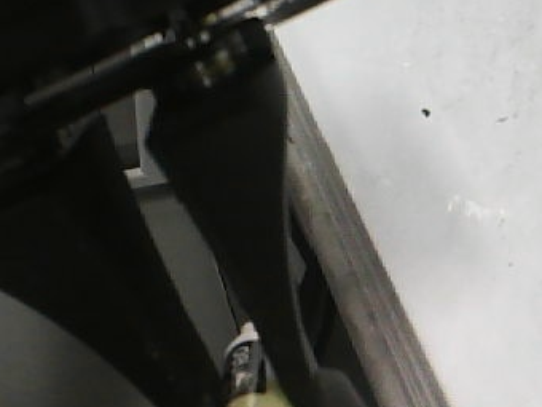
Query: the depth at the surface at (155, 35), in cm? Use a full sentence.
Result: From the lens, the surface at (155, 35) is about 12.9 cm away.
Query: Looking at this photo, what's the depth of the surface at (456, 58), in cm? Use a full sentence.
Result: From the lens, the surface at (456, 58) is about 28.5 cm away.
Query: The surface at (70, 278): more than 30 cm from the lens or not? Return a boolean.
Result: False
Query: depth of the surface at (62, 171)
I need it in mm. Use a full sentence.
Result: Along the camera's viewing axis, the surface at (62, 171) is 128 mm out.
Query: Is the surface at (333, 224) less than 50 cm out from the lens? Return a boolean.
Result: True
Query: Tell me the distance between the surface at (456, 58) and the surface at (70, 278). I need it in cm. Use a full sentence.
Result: The direct distance between the surface at (456, 58) and the surface at (70, 278) works out to 19.3 cm.
